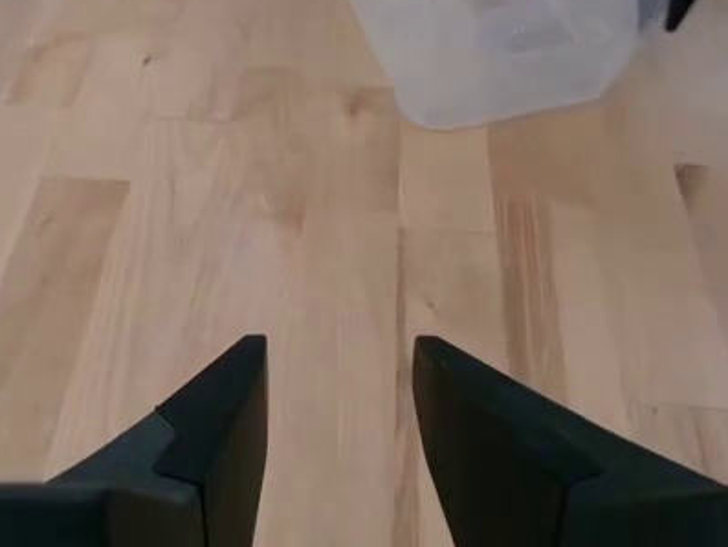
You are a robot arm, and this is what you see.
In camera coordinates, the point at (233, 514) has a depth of 8 cm.
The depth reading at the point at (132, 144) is 31 cm.
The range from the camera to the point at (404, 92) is 34 cm.
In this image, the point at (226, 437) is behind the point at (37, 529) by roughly 4 cm.
